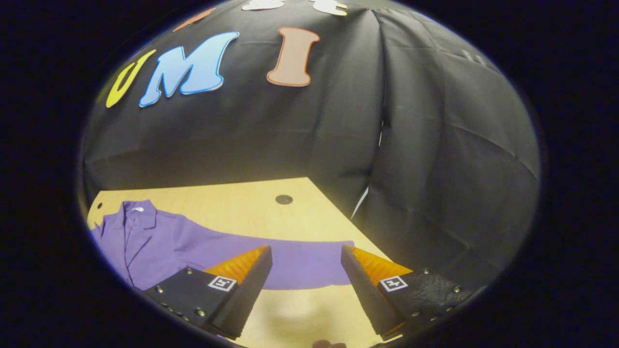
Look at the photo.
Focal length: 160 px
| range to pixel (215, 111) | 14.9 inches |
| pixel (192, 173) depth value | 17.4 inches |
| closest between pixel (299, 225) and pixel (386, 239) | pixel (299, 225) |
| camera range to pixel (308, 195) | 19.2 inches |
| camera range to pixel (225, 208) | 14.8 inches |
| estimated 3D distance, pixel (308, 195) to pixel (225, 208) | 10.1 inches |
